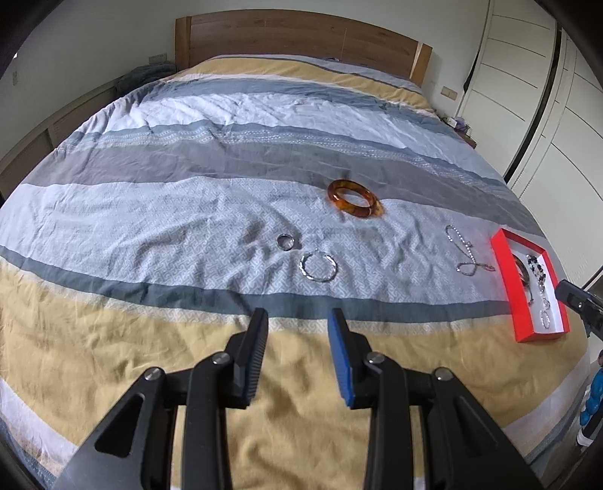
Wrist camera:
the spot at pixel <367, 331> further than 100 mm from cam yes
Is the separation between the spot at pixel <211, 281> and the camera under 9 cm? no
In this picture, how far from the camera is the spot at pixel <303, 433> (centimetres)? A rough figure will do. about 14 cm
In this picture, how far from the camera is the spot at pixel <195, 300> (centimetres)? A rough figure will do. about 20 cm
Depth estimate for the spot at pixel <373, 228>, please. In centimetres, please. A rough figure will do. about 30 cm
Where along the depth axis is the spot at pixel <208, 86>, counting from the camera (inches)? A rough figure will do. about 30 in
